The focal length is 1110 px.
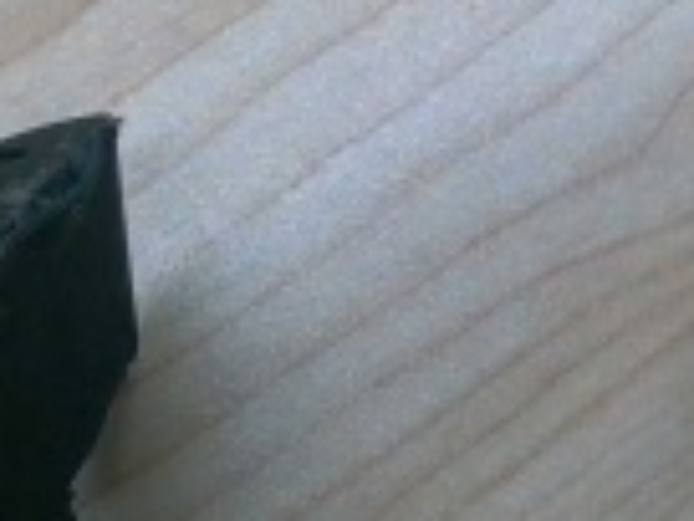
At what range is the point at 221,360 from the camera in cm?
10.4

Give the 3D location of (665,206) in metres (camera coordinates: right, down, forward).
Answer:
(0.031, -0.005, 0.107)

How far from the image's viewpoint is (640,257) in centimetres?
10.5

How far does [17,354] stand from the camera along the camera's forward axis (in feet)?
0.23

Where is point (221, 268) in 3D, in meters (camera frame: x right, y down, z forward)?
(-0.012, 0.001, 0.107)

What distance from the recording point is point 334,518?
0.319 ft

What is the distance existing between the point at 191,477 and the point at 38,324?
30 mm

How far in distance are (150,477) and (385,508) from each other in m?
0.02

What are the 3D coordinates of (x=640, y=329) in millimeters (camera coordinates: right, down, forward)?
(28, 6, 102)

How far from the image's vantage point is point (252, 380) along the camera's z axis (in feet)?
0.34

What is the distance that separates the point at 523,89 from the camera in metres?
0.11

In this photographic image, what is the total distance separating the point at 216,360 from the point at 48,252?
0.100 ft

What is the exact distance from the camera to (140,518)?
3.88 inches

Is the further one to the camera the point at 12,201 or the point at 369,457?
the point at 369,457

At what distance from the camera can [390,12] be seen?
11.8cm

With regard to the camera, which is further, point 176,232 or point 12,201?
point 176,232

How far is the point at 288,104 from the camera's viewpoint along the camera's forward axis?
4.49 inches

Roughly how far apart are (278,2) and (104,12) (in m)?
0.02
